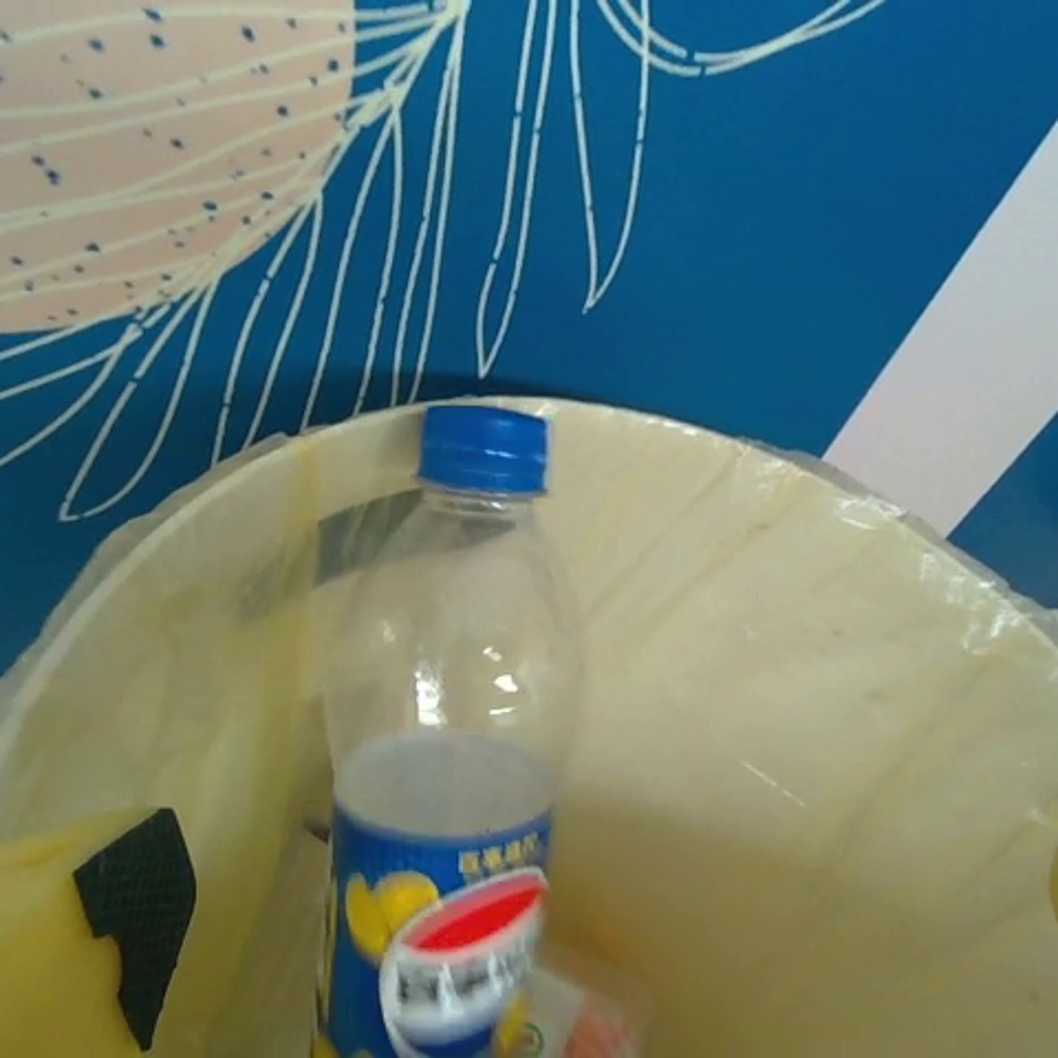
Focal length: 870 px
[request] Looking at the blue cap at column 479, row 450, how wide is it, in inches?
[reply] approximately 0.8 inches
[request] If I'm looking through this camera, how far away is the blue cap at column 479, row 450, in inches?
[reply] approximately 7.8 inches
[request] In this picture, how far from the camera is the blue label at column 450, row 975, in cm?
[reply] approximately 20.3 centimeters
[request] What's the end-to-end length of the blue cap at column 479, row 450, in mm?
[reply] approximately 29 millimeters
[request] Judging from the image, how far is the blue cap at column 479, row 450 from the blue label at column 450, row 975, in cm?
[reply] approximately 12.3 centimeters
